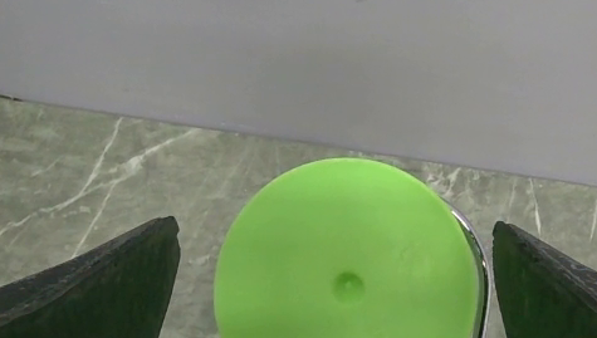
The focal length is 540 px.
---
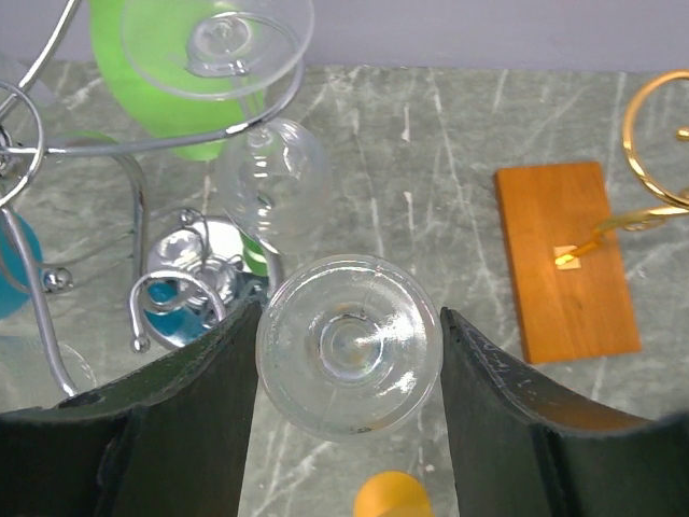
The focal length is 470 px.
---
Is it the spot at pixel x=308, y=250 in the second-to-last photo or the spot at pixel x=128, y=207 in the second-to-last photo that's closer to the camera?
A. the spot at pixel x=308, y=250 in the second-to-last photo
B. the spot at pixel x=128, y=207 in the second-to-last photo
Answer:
A. the spot at pixel x=308, y=250 in the second-to-last photo
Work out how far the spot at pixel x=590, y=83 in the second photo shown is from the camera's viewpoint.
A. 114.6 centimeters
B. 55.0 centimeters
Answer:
B. 55.0 centimeters
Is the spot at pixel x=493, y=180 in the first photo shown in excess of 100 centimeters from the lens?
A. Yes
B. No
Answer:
B. No
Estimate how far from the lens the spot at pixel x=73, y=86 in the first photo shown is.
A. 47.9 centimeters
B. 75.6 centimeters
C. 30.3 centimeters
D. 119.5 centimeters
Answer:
A. 47.9 centimeters
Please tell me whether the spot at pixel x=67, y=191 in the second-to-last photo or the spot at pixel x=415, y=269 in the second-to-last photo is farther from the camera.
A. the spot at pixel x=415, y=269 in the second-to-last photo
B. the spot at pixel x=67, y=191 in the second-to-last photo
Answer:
B. the spot at pixel x=67, y=191 in the second-to-last photo
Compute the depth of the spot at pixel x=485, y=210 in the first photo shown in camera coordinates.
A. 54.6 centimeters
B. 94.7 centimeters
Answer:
A. 54.6 centimeters
